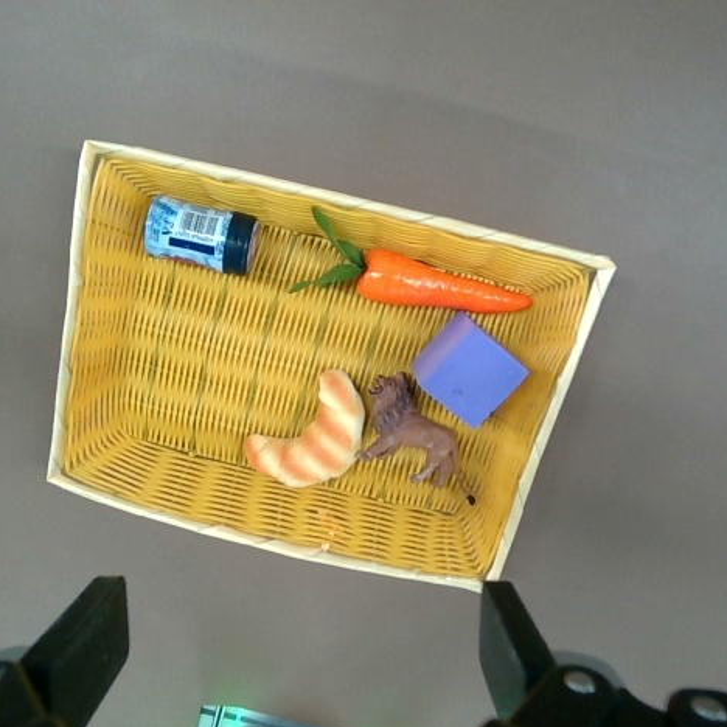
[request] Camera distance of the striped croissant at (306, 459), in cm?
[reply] 50.8 cm
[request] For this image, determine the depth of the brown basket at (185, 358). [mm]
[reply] 523 mm
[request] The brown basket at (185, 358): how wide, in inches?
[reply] 14.7 in
